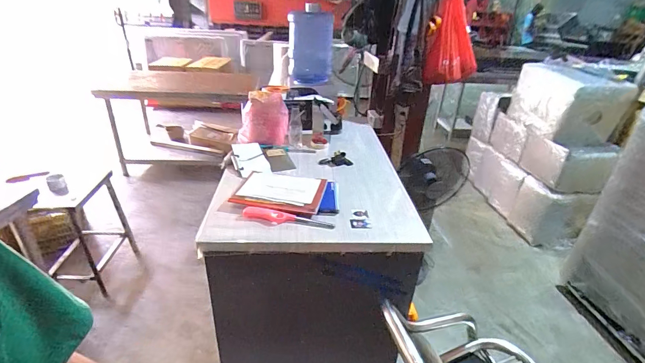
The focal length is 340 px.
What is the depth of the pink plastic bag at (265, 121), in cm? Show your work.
Endpoints: (262, 90), (262, 144)
Real span: about 23.2 cm
Span in pixels = 144 - 90 = 54 px
Distance from the camera = focal length * real span / span in pixels = 340 * 23.2 / 54 = 146.1 cm
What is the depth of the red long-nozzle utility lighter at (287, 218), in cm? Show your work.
Endpoints: (243, 209), (333, 228)
Real span: about 27.3 cm
Span in pixels = sqrt((333 - 243)^2 + (228 - 209)^2) = 92 px
Distance from the camera = focal length * real span / span in pixels = 340 * 27.3 / 92 = 100.9 cm
